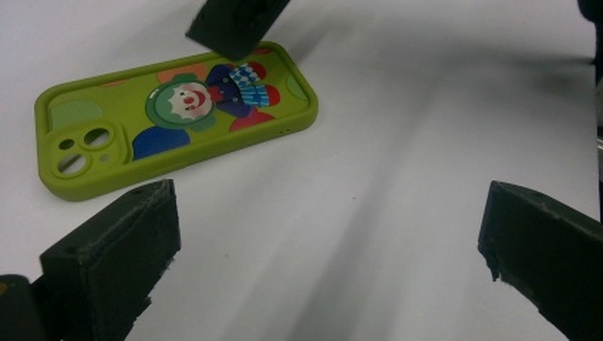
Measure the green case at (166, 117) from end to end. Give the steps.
True size ~ 14.8 cm
Edge pixels: (38, 150), (307, 83)
Size in the image = sqrt((307 - 38)**2 + (150 - 83)**2) = 277 px
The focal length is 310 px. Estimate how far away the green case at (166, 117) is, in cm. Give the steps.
Depth = focal length * true size / size in the image = 310 * 14.8 / 277 = 16.6 cm
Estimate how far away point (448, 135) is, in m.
0.20
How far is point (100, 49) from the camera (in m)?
0.21
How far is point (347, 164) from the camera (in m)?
0.18
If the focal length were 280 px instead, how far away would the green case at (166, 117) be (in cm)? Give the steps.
Depth = focal length * true size / size in the image = 280 * 14.8 / 277 = 15.0 cm
